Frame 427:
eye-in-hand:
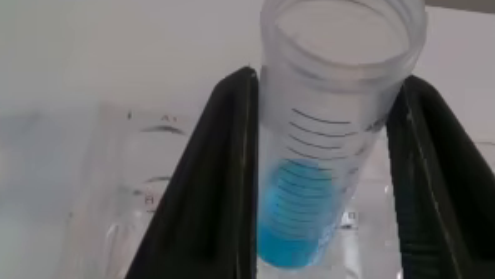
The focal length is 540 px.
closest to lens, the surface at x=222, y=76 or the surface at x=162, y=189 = The surface at x=162, y=189
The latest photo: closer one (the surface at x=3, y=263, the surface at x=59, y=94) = The surface at x=3, y=263
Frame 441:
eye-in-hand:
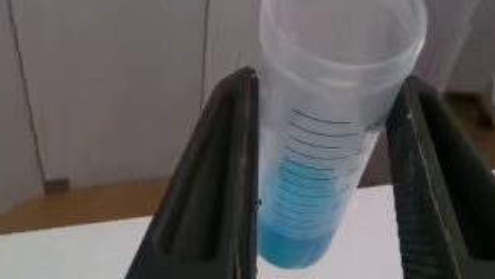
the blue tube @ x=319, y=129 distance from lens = 0.115 m
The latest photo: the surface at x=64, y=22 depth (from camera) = 1.118 m
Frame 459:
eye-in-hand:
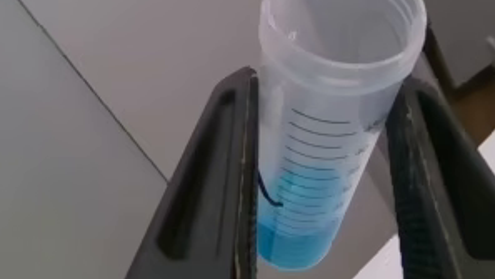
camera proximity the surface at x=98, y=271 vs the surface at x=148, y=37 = The surface at x=148, y=37
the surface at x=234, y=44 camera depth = 0.879 m
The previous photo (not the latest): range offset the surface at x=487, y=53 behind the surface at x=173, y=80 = 0.409 m
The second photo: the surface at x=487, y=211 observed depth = 0.087 m
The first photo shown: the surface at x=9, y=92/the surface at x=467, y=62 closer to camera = The surface at x=9, y=92
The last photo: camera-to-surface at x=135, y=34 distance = 0.918 m
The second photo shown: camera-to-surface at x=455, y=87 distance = 1.779 m
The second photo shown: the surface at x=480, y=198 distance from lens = 0.089 m
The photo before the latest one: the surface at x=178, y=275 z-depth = 0.078 m
